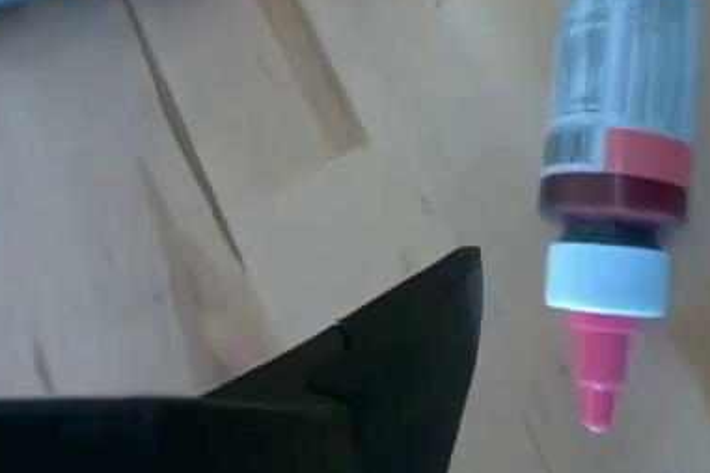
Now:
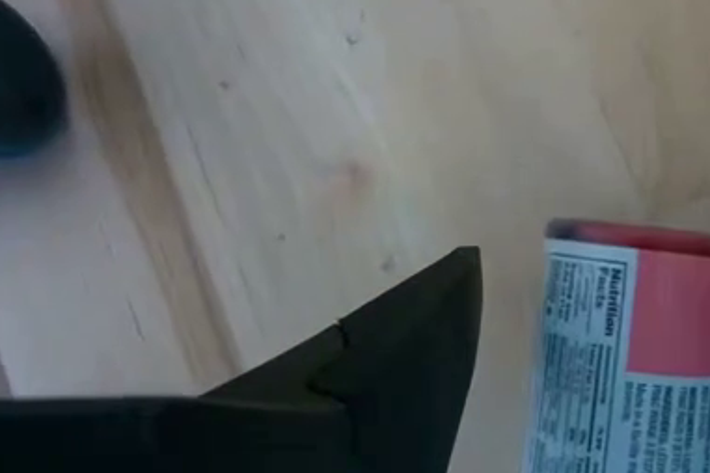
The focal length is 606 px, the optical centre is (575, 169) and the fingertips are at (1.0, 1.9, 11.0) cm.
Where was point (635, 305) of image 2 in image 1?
out of view
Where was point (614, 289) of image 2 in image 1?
out of view
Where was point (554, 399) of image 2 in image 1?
[573, 4]
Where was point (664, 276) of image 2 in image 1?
out of view
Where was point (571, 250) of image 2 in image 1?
out of view
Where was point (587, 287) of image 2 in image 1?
out of view
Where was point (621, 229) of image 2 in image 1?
out of view
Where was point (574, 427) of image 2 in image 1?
[585, 12]
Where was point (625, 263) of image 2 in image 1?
out of view
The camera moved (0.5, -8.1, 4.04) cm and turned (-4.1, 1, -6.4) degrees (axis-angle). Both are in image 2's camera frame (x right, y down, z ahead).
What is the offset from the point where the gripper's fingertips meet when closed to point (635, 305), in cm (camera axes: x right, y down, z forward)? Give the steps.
Same point in image 1: out of view, so can't triangulate
Depth by eye ≈ 9.0 cm
Right of the camera = (x − centre x) × depth / focal length = (635 − 575) × 9.0 / 606 = 0.9 cm
Down from the camera = (y − centre y) × depth / focal length = (305 − 169) × 9.0 / 606 = 2.0 cm
Offset = (right, down, depth) − fingertips = (0.9, 2.0, 9.0) − (1.0, 1.9, 11.0) = (-0.1, 0.1, -2.0) cm
If I closed now, would that point be between the fingertips? yes
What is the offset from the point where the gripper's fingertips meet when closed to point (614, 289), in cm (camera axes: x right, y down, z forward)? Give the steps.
Same point in image 1: out of view, so can't triangulate
Depth by eye ≈ 9.1 cm
Right of the camera = (x − centre x) × depth / focal length = (614 − 575) × 9.1 / 606 = 0.6 cm
Down from the camera = (y − centre y) × depth / focal length = (289 − 169) × 9.1 / 606 = 1.8 cm
Offset = (right, down, depth) − fingertips = (0.6, 1.8, 9.1) − (1.0, 1.9, 11.0) = (-0.4, -0.1, -1.9) cm
If I closed now, would that point be between the fingertips? yes
